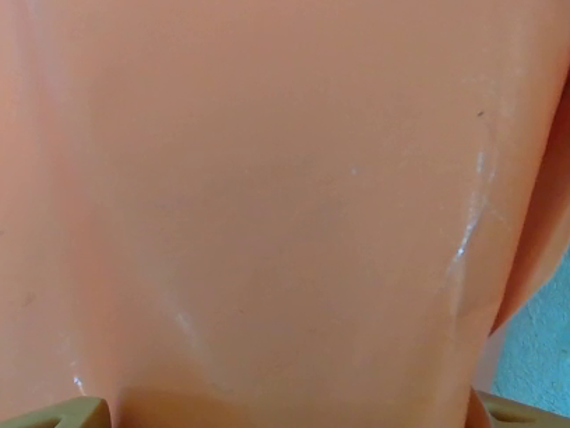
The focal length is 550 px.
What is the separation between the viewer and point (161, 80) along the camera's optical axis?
87 mm

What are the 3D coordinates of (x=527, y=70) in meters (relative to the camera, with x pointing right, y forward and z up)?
(0.029, 0.067, 0.017)

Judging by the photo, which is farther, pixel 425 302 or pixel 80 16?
pixel 80 16

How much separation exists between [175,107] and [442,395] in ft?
0.186

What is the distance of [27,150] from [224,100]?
50mm

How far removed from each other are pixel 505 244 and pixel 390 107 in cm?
2.3

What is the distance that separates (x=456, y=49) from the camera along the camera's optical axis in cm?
7.0

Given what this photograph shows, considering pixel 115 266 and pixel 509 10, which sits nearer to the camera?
pixel 509 10

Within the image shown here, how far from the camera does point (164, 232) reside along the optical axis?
8.4 cm

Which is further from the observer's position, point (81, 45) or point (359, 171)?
point (81, 45)

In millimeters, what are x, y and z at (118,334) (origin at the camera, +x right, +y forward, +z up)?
(-27, 88, -20)

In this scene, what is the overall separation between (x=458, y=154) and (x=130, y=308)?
5.4cm

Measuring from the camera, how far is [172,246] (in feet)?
0.272

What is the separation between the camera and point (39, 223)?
10.6 centimetres

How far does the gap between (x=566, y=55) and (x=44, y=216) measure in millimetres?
92

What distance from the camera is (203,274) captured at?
3.16 inches

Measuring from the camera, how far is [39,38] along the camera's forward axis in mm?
103

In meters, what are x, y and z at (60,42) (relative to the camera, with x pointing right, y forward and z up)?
(-0.041, 0.098, 0.031)

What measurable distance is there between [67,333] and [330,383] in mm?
54

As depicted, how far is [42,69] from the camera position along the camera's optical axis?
0.337ft

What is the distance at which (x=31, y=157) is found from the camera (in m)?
0.107
